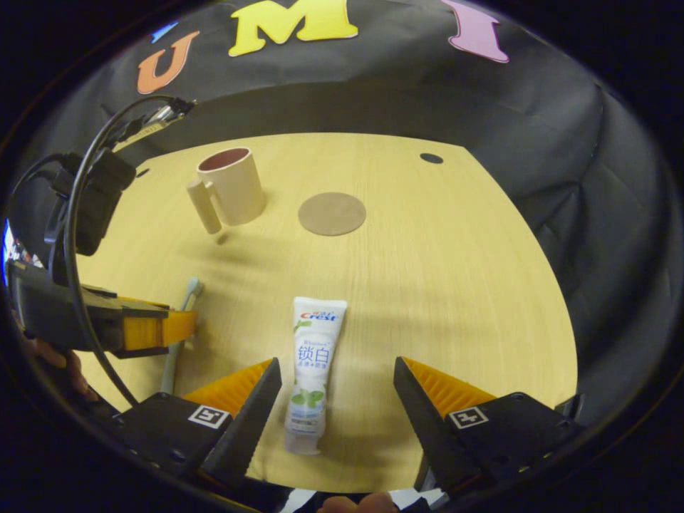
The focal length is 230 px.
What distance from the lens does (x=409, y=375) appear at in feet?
0.375

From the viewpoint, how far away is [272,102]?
46.2cm

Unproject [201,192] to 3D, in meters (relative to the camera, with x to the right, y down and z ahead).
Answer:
(-0.149, -0.079, 0.201)

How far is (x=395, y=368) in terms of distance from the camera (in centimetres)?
13.8

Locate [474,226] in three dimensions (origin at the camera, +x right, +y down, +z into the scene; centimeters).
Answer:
(19.8, -5.3, 29.9)

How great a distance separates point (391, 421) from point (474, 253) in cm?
24.1

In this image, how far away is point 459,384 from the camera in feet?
0.308

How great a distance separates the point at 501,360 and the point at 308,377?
191 millimetres

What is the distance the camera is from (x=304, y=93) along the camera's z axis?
444mm

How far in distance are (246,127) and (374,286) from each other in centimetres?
63.1

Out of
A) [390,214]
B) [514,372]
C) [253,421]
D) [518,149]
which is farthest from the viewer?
[518,149]

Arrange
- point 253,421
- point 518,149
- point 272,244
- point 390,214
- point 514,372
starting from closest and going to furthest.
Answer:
point 253,421 → point 514,372 → point 272,244 → point 390,214 → point 518,149

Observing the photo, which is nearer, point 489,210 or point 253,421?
point 253,421

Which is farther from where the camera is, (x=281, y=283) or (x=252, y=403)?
(x=281, y=283)

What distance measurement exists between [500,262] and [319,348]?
25.7 cm

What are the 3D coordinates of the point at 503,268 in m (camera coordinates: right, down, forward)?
(0.212, 0.017, 0.247)

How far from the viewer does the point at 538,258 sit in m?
0.261

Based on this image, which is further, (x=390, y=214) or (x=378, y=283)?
(x=390, y=214)

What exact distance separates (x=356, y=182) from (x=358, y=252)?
167 mm

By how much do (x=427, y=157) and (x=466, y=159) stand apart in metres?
0.123

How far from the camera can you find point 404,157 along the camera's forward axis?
0.439 meters

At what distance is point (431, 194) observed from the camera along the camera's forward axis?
345 millimetres

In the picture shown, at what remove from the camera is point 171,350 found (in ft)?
0.522
